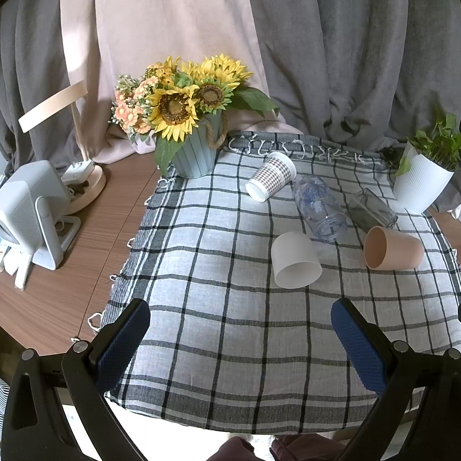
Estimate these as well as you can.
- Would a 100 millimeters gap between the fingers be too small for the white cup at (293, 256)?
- nope
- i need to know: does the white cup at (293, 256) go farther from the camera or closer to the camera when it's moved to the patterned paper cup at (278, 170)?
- farther
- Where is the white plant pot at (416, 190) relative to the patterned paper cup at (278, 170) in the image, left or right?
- right
